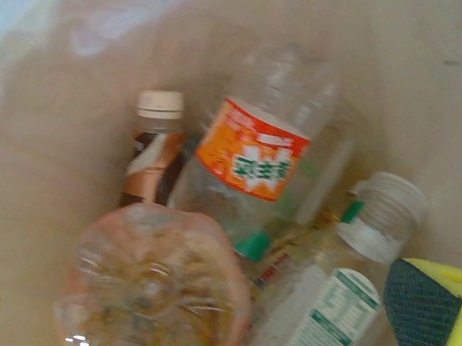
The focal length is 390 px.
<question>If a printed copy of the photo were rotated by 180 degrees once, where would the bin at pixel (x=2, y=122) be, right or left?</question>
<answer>right</answer>
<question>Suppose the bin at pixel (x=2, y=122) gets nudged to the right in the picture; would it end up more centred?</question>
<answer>yes</answer>
